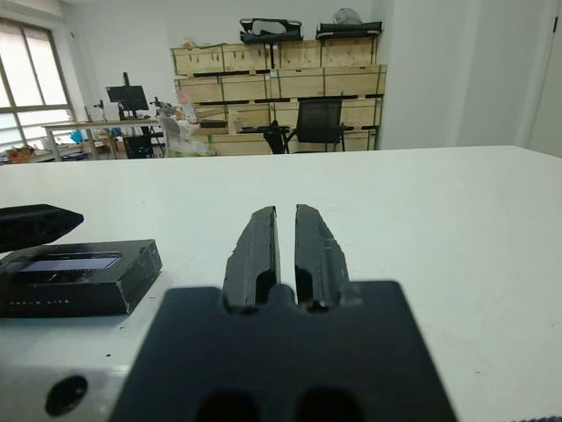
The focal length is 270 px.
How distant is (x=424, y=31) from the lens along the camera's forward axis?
217.4 cm

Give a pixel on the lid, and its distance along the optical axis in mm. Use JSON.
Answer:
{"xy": [75, 273], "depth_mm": 178}

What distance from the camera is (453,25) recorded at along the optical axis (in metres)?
2.115

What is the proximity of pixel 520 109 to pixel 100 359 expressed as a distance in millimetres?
3055

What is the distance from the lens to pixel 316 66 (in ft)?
8.891

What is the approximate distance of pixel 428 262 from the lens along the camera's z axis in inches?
8.25

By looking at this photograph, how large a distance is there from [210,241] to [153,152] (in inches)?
158.67

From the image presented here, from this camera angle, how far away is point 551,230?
0.249 m

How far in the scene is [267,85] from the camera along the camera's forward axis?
9.296ft

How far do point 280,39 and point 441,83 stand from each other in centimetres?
150.9

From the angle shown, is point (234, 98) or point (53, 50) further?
point (53, 50)

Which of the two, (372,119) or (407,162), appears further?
(372,119)

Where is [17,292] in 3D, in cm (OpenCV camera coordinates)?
(-16.8, 5.2, 17.1)

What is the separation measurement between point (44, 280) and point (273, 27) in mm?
3006

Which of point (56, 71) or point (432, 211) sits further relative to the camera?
point (56, 71)

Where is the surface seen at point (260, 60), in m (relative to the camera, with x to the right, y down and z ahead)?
(-0.208, -1.506, 2.794)

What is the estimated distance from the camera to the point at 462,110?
228.1 cm

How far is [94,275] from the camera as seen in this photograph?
0.176 m
